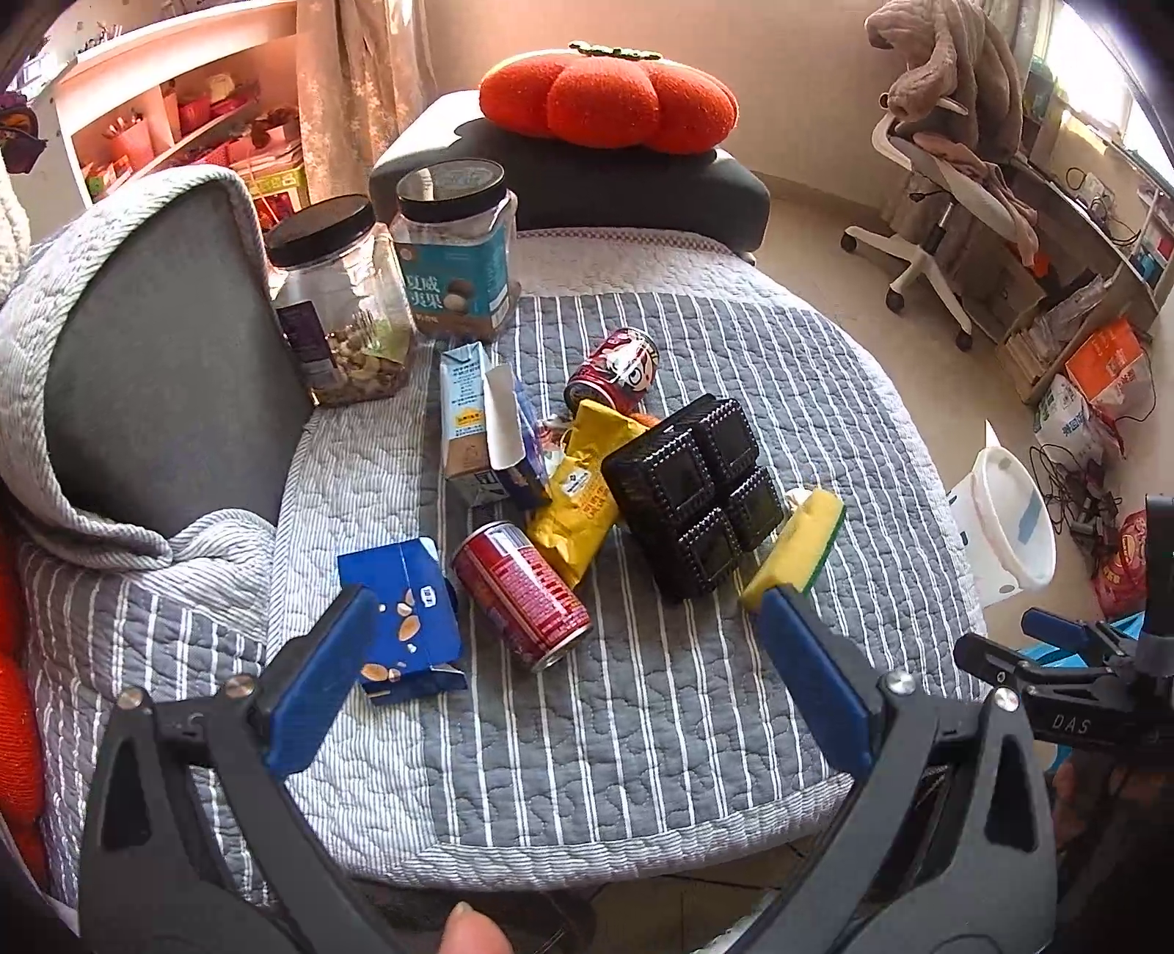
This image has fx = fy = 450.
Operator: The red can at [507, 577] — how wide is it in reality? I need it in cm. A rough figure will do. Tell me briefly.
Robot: The width of the red can at [507, 577] is 5cm.
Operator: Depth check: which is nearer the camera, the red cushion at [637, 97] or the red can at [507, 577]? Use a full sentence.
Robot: Looking at the red cushion at [637, 97] and the red can at [507, 577], the camera sits closer to the red can.
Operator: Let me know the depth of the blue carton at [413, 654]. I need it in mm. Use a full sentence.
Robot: In this image, the depth of the blue carton at [413, 654] is roughly 247mm.
